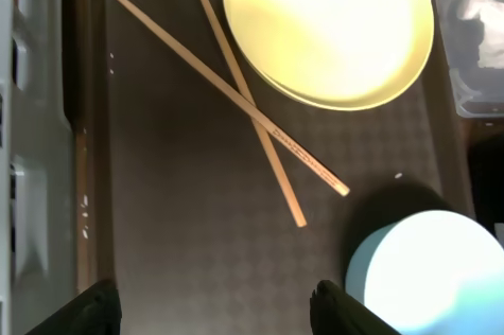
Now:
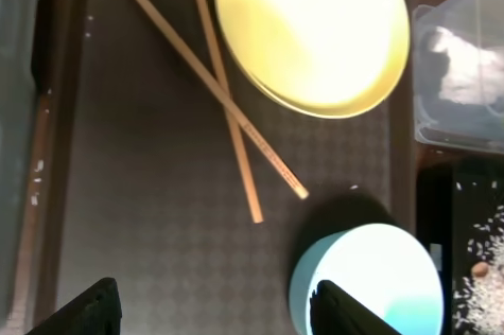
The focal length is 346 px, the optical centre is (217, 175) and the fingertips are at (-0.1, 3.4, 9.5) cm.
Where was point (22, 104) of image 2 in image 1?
[62, 146]
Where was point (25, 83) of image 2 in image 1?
[62, 127]
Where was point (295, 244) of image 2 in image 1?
[344, 242]
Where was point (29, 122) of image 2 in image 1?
[70, 162]
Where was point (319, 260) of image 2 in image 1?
[371, 257]
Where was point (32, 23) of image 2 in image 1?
[60, 72]
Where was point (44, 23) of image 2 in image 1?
[71, 69]
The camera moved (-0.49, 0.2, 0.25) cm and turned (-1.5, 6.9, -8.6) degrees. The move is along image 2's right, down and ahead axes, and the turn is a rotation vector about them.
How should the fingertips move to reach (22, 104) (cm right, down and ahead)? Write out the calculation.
Match in image 1: (62, 146)
Lens distortion: small
Corrected for the turn = (62, 146) rotated by (1.5, -6.9, 8.6) degrees = (16, 107)
Disparity in x = 16 − 22 = -6 px, too small to triangulate
Depth by eye ≈ 20.2 cm
Right of the camera = (x − centre x) × depth ÷ focal length = (22 − 217) × 20.2 ÷ 346 = -11.4 cm
Down from the camera = (y − centre y) × depth ÷ focal length = (104 − 175) × 20.2 ÷ 346 = -4.1 cm
Offset = (right, down, depth) − fingertips = (-11.4, -4.1, 20.2) − (-0.1, 3.4, 9.5) = (-11.3, -7.5, 10.7) cm
Is that point where the fingertips would close? no
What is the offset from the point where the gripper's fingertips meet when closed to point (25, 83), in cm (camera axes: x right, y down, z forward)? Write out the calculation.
Match in image 1: (62, 127)
Lens distortion: small
Corrected for the turn = (62, 127) rotated by (1.5, -6.9, 8.6) degrees = (19, 87)
Disparity in x = 19 − 25 = -6 px, too small to triangulate
Depth by eye ≈ 20.5 cm
Right of the camera = (x − centre x) × depth ÷ focal length = (25 − 217) × 20.5 ÷ 346 = -11.4 cm
Down from the camera = (y − centre y) × depth ÷ focal length = (83 − 175) × 20.5 ÷ 346 = -5.5 cm
Offset = (right, down, depth) − fingertips = (-11.4, -5.5, 20.5) − (-0.1, 3.4, 9.5) = (-11.3, -8.9, 11.0) cm
Is that point where the fingertips would close? no
